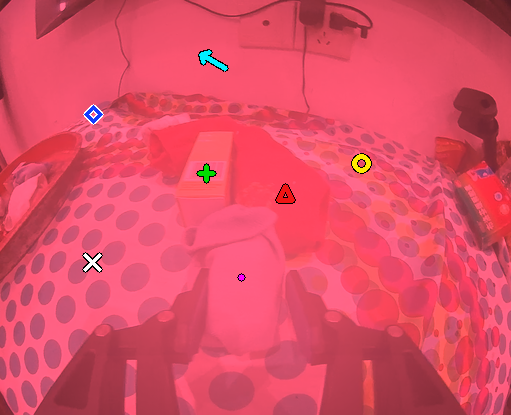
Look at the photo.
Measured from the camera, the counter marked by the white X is fourteen centimetres away.
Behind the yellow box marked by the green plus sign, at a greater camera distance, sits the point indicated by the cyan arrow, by sixteen centimetres.
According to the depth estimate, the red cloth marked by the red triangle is thirteen centimetres from the camera.
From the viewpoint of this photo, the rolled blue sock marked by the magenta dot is ten centimetres away.
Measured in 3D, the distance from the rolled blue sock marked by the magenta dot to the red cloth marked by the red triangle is six centimetres.
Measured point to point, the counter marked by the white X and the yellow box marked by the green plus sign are twelve centimetres apart.
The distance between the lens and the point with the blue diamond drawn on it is thirty-four centimetres.
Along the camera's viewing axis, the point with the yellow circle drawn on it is twenty-five centimetres out.
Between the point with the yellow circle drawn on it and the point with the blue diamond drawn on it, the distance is fifty-one centimetres.
